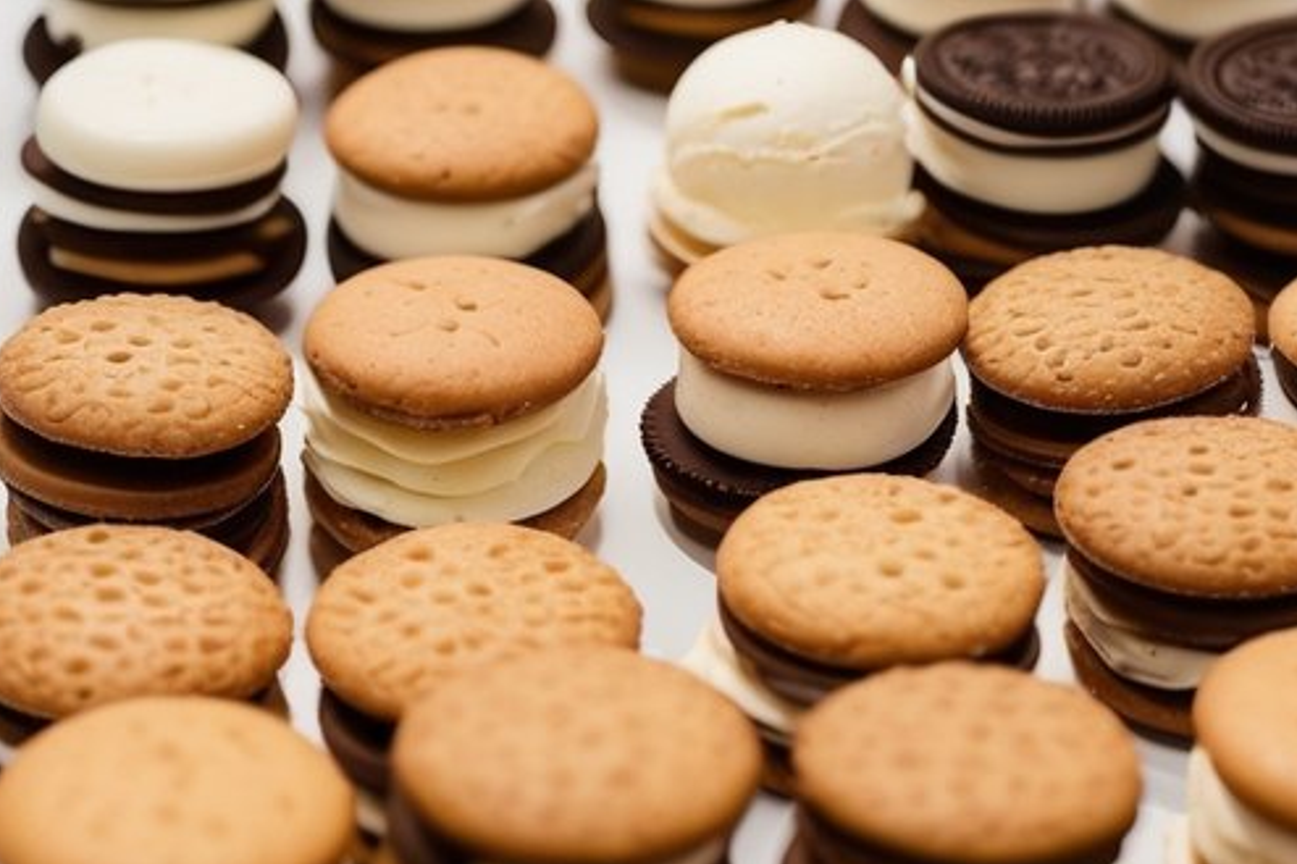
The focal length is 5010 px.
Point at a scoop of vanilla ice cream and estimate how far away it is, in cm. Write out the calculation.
Location: (786, 143)
Endpoints: (662, 158), (904, 124)
Size in pixels = √((904 − 662)² + (158 − 124)²) = 244 px
True size ≈ 4.3 cm
Depth = focal length × true size ÷ size in pixels = 5010 × 4.3 ÷ 244 = 88.3 cm
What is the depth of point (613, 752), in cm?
69.3
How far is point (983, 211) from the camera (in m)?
0.912
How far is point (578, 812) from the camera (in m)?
0.683
